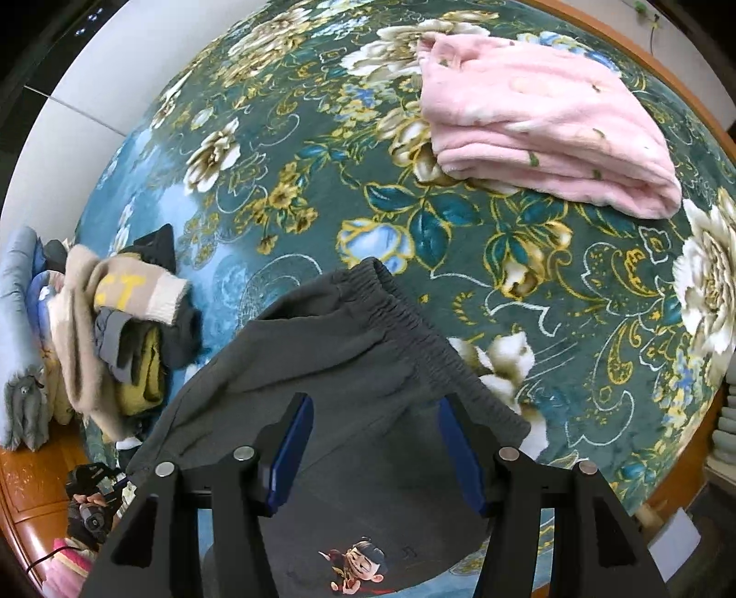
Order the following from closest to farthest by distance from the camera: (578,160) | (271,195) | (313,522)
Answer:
(578,160) → (313,522) → (271,195)

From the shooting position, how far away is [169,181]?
42.4cm

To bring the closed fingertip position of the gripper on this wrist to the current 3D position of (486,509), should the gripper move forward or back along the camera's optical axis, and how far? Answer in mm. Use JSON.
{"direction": "back", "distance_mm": 67}

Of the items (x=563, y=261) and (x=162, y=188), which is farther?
(x=162, y=188)

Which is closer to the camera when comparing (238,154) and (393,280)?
(393,280)

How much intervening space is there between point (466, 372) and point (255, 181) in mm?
367

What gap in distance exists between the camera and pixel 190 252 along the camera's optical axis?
378mm

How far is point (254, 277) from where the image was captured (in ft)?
1.08

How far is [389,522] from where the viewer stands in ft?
0.77

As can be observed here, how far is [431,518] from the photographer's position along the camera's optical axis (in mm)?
221

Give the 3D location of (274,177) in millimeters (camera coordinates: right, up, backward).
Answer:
(-135, 199, -334)

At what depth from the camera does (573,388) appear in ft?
0.70

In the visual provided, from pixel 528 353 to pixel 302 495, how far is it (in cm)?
27.4

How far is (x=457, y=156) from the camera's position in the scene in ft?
0.74

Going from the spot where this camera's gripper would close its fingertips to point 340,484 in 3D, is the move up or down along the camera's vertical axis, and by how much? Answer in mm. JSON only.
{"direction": "down", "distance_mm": 126}

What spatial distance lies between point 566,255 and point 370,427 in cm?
25.1

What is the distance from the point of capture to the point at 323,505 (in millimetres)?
254

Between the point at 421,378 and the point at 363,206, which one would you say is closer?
the point at 421,378

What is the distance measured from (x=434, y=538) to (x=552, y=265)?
0.959 ft

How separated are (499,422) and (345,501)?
0.17m

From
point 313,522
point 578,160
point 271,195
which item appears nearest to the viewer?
point 578,160

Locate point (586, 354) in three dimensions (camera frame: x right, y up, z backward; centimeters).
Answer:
(20.4, -3.1, -21.2)

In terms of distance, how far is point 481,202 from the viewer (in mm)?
254

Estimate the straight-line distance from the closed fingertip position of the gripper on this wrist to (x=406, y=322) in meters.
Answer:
0.13

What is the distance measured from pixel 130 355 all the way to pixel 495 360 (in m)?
0.49

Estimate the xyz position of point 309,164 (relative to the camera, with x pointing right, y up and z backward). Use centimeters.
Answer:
(-8.1, 20.4, -31.7)

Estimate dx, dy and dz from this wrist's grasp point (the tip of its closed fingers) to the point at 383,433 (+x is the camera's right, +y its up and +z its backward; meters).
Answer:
(0.009, -0.065, -0.115)
